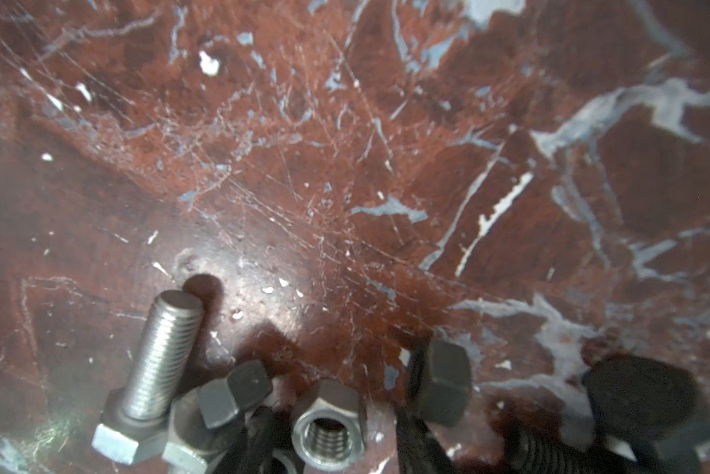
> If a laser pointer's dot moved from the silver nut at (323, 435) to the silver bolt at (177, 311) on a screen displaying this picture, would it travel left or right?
left
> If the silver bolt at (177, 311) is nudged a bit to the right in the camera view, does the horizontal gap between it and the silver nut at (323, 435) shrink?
yes
